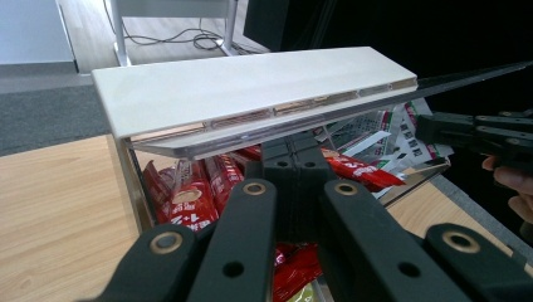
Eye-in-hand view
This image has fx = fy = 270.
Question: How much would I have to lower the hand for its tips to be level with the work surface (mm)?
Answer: The drop is 274mm.

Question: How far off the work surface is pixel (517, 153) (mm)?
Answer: Its height is 257mm.

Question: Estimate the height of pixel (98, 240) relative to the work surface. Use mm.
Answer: It's 0mm up.

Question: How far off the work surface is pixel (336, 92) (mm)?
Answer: It's 252mm up.

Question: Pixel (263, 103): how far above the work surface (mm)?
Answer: Its height is 252mm.

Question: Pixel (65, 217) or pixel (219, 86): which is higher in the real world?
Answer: Pixel (219, 86) is higher.

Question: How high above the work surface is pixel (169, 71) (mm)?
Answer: It's 252mm up.

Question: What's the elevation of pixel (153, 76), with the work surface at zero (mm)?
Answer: Its height is 253mm.

